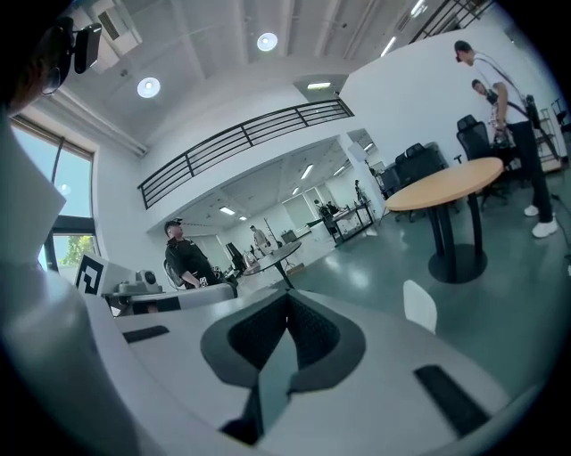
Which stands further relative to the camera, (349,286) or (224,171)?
(224,171)

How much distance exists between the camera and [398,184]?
2.252 metres

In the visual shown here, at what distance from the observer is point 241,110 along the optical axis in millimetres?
2824

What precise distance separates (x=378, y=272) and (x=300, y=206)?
5649 millimetres

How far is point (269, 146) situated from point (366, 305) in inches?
124.92

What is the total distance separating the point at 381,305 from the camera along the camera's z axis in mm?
921

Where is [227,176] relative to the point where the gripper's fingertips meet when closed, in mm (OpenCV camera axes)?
(-1203, -1092, 2498)

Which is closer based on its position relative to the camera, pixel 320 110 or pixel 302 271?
pixel 302 271

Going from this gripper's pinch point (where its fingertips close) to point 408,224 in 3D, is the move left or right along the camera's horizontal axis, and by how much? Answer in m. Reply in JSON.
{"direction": "right", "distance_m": 2.101}

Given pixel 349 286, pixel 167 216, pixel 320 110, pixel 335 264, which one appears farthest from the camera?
pixel 320 110

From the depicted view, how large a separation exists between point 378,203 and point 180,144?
5.208 m

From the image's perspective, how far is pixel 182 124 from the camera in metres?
2.571

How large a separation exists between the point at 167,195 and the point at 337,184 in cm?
721.5

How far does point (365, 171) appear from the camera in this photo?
292.8 centimetres

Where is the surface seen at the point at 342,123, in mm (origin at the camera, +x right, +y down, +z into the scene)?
(1483, -2718, 2891)

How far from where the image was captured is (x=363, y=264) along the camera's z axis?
5.532 ft

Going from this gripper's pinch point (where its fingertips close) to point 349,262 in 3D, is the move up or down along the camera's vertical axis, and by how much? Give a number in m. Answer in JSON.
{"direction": "down", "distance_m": 0.516}

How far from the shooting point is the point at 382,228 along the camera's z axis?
2374mm

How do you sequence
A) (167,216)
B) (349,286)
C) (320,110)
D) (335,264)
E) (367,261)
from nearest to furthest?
1. (349,286)
2. (367,261)
3. (335,264)
4. (167,216)
5. (320,110)

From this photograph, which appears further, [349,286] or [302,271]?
[302,271]

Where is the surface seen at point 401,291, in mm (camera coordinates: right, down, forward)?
(1014, 577, 903)

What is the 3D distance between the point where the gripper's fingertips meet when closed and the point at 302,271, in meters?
2.677

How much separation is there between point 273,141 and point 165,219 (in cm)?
305.0

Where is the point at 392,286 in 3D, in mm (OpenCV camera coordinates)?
(1015, 575, 1029)

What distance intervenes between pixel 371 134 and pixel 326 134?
1.346 m

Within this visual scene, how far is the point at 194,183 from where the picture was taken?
8.246 ft

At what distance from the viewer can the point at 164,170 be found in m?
2.529
